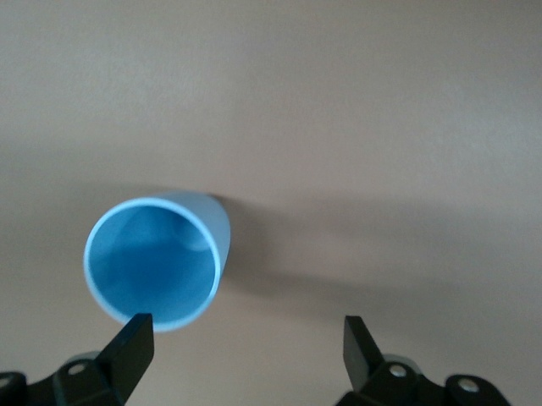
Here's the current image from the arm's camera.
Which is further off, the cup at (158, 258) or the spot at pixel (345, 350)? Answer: cup at (158, 258)
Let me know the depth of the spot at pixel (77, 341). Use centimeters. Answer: 31.2
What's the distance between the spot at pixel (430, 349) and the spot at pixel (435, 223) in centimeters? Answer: 12.2
